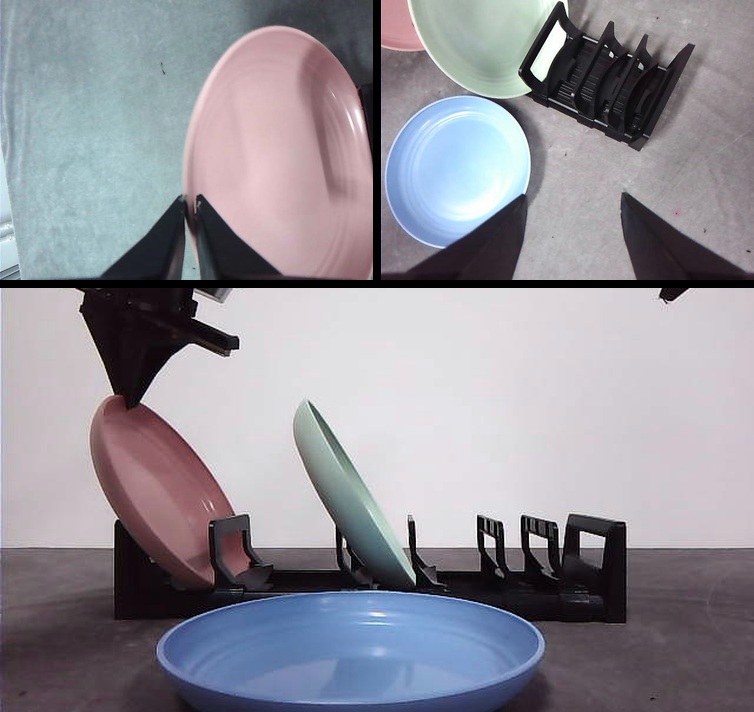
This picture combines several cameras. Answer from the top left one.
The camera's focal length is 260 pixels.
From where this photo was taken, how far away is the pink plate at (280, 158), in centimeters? 18.7 cm
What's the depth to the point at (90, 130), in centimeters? 39.1 cm
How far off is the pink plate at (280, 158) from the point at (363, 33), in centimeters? 15.7 cm
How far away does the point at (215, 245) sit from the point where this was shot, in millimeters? 80 mm
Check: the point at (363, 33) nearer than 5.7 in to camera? No
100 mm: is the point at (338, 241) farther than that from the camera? Yes
